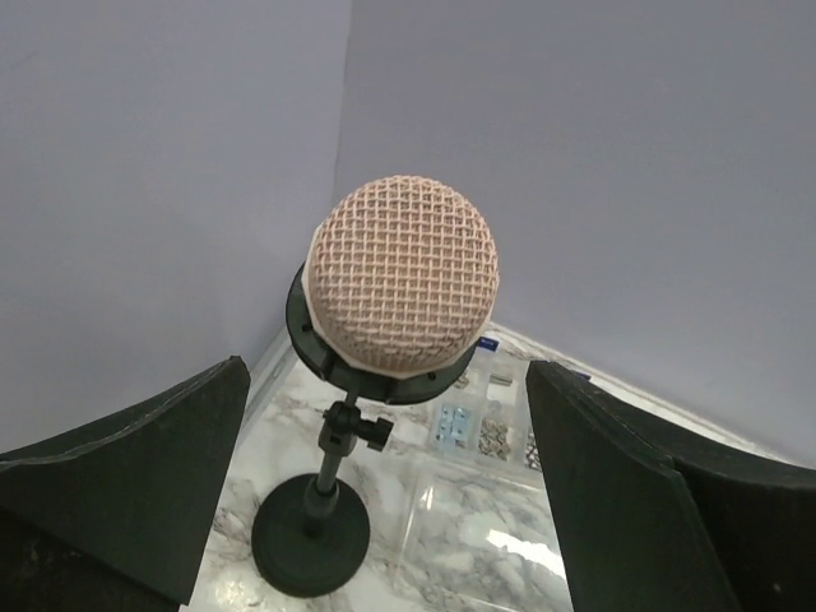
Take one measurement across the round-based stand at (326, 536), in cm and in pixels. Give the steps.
True size ≈ 10.8 cm
Endpoints: (251, 536), (369, 536)
Apparent size = 369 - 251 = 118 px
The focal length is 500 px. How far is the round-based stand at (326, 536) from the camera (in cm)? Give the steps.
Depth = focal length * true size / apparent size = 500 * 10.8 / 118 = 45.8 cm
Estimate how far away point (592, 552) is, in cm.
9.9
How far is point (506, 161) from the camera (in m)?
0.496
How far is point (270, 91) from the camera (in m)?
0.373
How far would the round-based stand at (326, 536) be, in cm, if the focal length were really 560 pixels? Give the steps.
Depth = focal length * true size / apparent size = 560 * 10.8 / 118 = 51.3 cm
